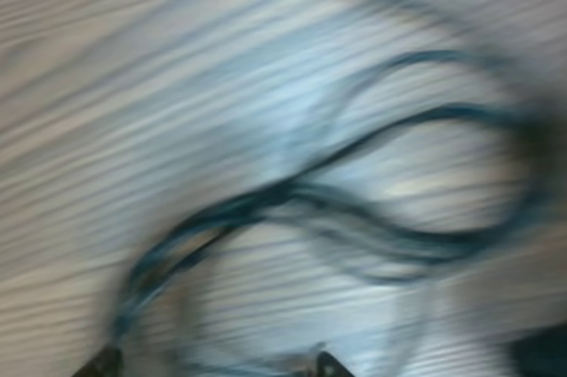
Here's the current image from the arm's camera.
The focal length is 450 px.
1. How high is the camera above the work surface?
Roughly 23.4 cm
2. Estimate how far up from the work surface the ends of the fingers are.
Roughly 14.2 cm
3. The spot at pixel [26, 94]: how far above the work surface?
Roughly 0.0 cm
